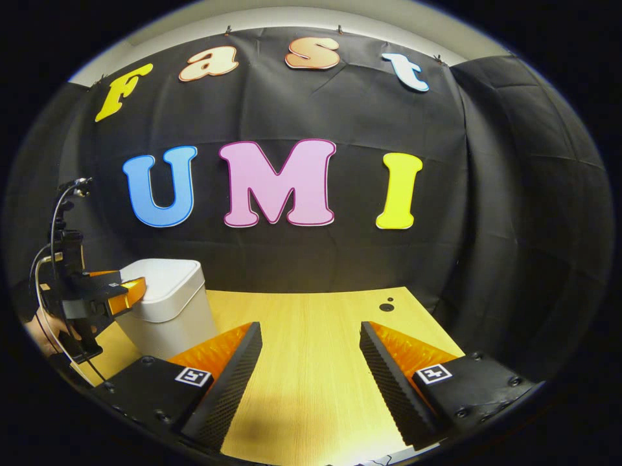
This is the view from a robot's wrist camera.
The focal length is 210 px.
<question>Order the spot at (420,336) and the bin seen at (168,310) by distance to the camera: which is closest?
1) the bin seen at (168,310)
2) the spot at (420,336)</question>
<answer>1) the bin seen at (168,310)</answer>
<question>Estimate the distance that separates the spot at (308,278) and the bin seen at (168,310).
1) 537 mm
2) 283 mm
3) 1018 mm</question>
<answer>1) 537 mm</answer>
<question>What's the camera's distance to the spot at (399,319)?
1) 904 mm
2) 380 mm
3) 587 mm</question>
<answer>3) 587 mm</answer>
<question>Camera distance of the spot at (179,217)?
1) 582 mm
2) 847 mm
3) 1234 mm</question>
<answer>1) 582 mm</answer>
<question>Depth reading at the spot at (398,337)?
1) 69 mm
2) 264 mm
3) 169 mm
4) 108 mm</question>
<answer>4) 108 mm</answer>
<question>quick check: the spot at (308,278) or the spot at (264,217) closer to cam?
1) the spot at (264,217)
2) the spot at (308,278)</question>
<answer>1) the spot at (264,217)</answer>
